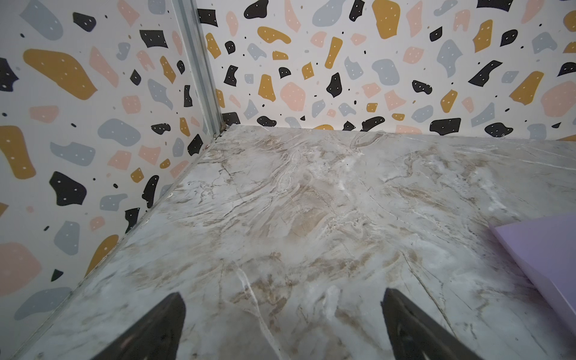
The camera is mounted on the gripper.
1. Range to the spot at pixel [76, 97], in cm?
25 centimeters.
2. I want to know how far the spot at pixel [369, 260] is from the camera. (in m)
0.22 meters.
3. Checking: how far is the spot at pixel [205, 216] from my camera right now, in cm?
28 centimeters.
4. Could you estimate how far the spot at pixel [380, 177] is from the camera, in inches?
13 inches.
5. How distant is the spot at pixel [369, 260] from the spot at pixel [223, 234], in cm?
17 centimeters.
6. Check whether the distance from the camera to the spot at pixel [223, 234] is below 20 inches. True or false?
True.
